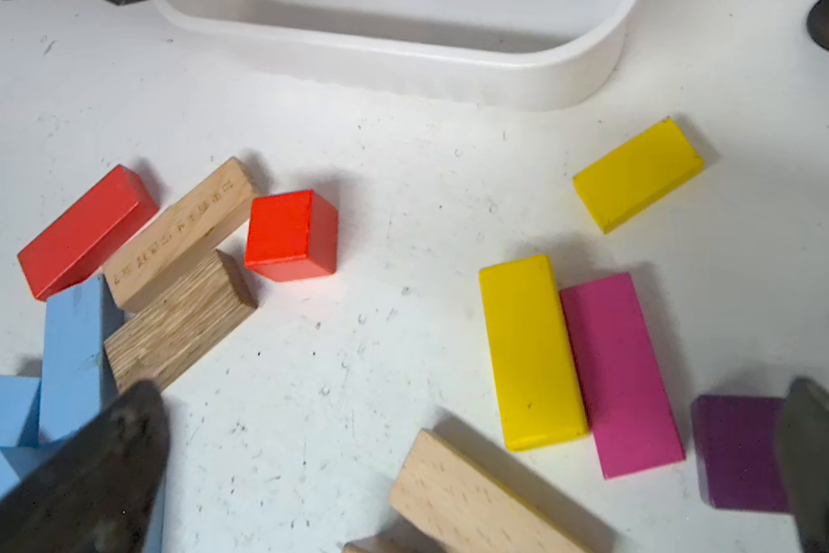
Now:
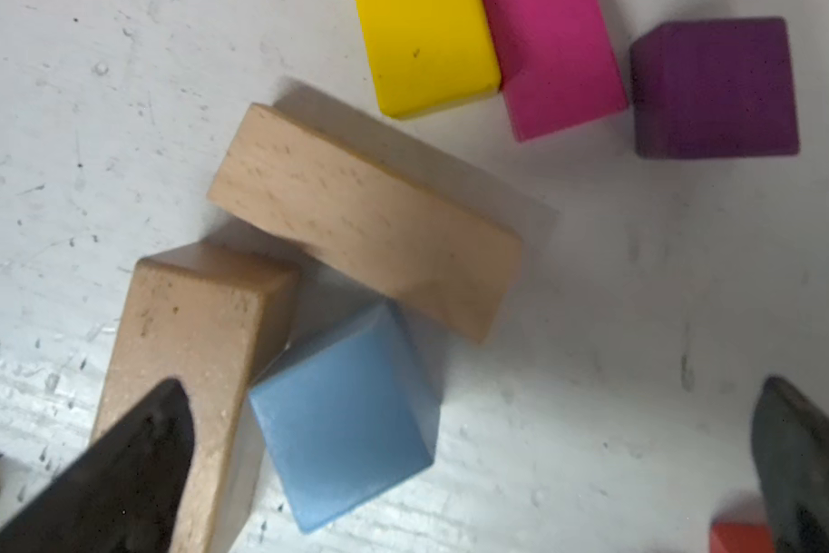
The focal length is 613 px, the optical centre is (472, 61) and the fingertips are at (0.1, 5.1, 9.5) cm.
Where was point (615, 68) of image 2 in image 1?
[673, 425]
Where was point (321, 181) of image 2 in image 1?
[463, 495]
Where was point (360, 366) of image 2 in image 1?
out of view
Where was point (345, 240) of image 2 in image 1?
[477, 547]
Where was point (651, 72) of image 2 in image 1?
[698, 432]
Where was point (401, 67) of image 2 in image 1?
[519, 414]
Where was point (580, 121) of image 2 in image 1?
[650, 467]
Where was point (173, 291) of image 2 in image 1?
out of view
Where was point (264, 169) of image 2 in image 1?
[426, 481]
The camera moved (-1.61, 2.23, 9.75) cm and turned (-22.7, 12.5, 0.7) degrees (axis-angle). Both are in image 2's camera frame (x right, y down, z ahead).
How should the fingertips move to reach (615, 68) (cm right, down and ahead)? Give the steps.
In image 1: (673, 425)
Lens distortion: small
Without the rotation = (673, 425) rotated by (22.7, -12.5, -0.7) degrees = (518, 137)
Parallax in x = 518 - 615 = -97 px
Pixels from centre = 518 - 472 = 46 px
Depth = (focal length * move right - pixels from centre * move ahead) / parallax = (613 * (-1.61) - 46 * 9.75) / (-97) = (-986.93 - 448.5) / (-97) = -1435.43 / (-97) = 14.8 cm
Right of the camera = (x - centre x) * depth / focal length = (615 - 472) * 14.8 / 613 = 3.5 cm
Down from the camera = (y - centre y) * depth / focal length = (68 - 61) * 14.8 / 613 = 0.2 cm
From the fingertips = (right, down, depth) - fingertips = (3.5, 0.2, 14.8) - (0.1, 5.1, 9.5) = (3.4, -4.9, 5.3) cm
Between the fingers? no
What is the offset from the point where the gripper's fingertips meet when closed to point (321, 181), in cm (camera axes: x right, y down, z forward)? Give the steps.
In image 1: (463, 495)
Lens distortion: small, but non-square pixels can throw off triangulation
Estimated depth ~ 14.9 cm
Right of the camera ~ -3.7 cm
Down from the camera ~ 2.7 cm
From the fingertips = (right, down, depth) - fingertips = (-3.7, 2.7, 14.9) - (0.1, 5.1, 9.5) = (-3.8, -2.4, 5.4) cm
Between the fingers? no
